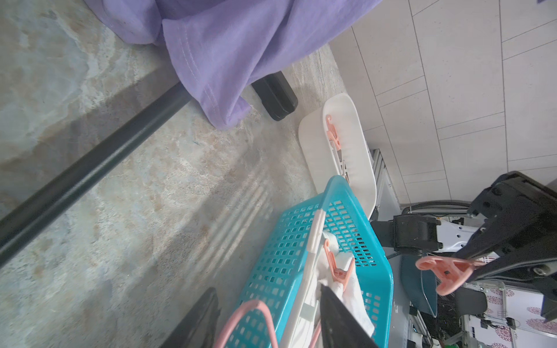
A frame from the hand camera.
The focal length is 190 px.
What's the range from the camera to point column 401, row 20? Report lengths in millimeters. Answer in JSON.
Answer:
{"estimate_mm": 473}
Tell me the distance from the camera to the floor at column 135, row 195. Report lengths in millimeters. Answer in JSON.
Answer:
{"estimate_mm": 181}
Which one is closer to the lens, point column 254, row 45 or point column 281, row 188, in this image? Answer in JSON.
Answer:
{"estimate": "point column 254, row 45"}
